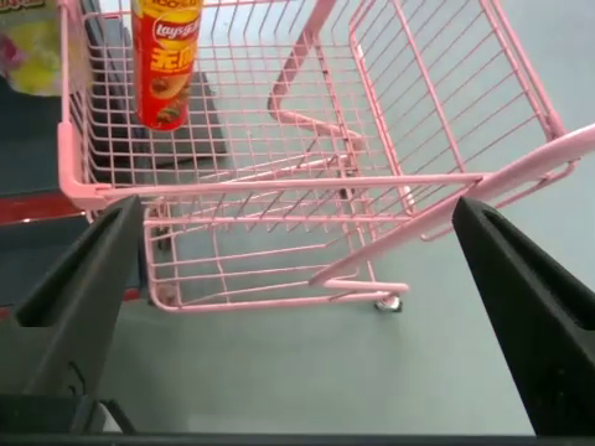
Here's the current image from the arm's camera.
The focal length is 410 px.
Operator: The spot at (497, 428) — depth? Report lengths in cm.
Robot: 109.0cm
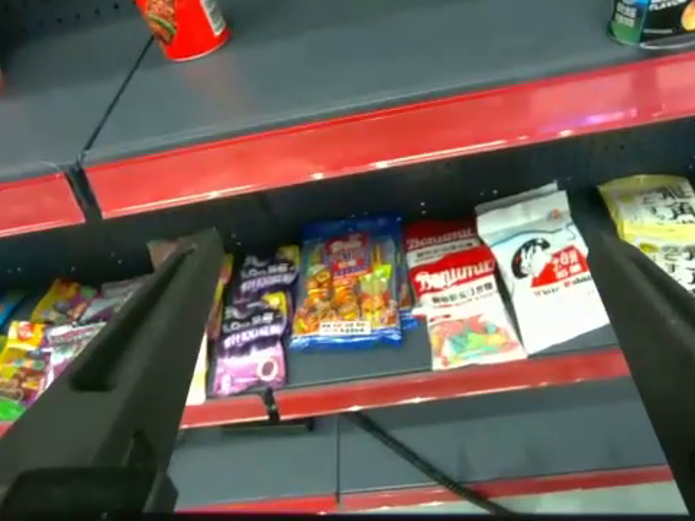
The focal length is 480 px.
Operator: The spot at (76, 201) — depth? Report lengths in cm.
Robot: 38.2cm
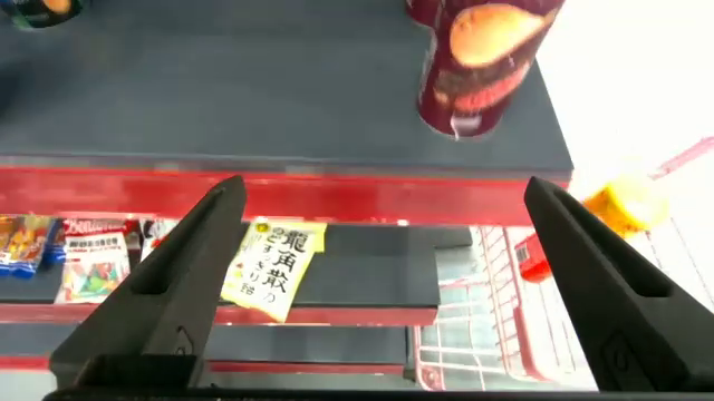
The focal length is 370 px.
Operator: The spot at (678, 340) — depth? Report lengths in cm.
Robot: 6.5cm
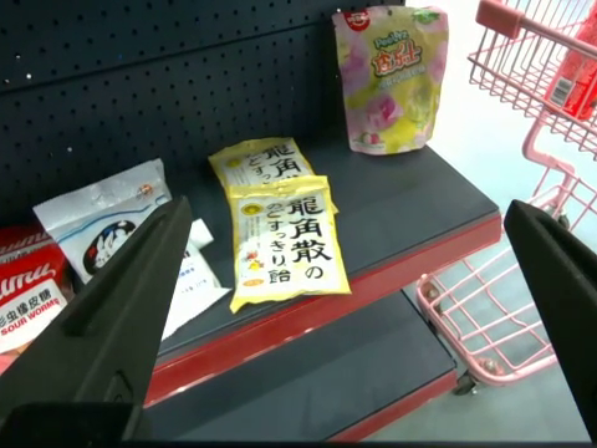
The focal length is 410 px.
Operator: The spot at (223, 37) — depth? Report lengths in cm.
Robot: 53.8cm
